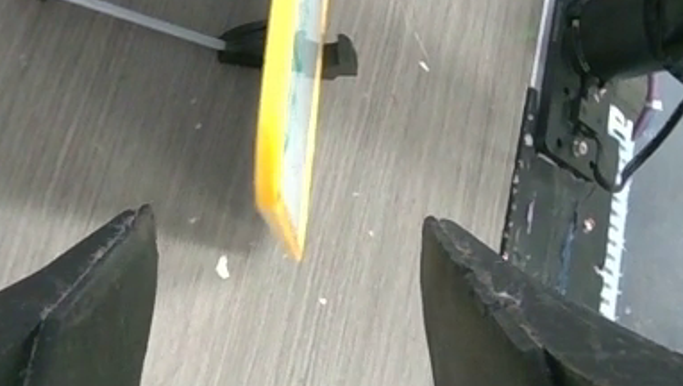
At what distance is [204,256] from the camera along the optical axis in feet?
1.18

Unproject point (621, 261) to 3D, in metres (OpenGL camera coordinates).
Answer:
(0.207, -0.050, -0.590)

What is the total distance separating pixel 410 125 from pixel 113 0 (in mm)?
193

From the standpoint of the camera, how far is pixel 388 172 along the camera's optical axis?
44.3cm

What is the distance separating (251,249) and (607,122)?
32.3 centimetres

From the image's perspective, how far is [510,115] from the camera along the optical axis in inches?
20.51

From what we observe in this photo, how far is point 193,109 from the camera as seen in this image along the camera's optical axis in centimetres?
36.1

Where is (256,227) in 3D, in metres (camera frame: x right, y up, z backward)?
(-0.042, -0.017, -0.379)

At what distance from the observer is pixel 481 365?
10.2 centimetres

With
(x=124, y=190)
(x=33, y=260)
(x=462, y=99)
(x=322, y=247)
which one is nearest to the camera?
(x=33, y=260)

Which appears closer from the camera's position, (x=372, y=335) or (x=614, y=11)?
(x=372, y=335)

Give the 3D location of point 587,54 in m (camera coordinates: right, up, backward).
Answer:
(0.173, 0.098, -0.550)

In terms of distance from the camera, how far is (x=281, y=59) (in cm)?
16.5

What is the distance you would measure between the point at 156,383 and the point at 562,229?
1.036 feet

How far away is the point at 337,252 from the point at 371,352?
58 millimetres

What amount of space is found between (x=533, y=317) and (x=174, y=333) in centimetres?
27.4

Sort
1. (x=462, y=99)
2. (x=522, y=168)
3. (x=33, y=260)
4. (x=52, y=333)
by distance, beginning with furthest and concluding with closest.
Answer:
(x=522, y=168) > (x=462, y=99) > (x=33, y=260) > (x=52, y=333)

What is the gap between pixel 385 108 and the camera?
44.4 centimetres

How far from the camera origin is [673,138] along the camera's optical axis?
66.0 centimetres

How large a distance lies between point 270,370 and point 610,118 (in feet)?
1.13

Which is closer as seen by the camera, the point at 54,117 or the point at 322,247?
the point at 54,117

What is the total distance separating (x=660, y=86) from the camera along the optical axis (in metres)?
0.65

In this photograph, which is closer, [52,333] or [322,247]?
[52,333]
